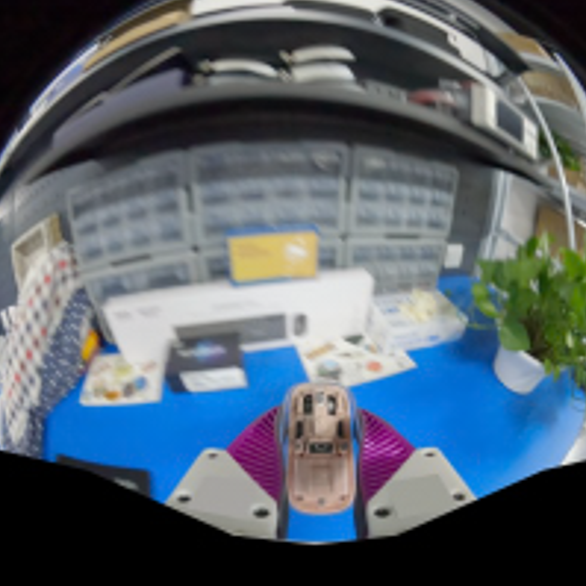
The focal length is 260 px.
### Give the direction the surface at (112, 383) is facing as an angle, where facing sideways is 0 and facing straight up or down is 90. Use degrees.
89

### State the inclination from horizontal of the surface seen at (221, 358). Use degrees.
5

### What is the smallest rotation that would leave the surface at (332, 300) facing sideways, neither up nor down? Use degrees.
1

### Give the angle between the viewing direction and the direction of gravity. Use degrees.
61

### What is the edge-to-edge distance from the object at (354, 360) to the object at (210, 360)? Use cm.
11.1

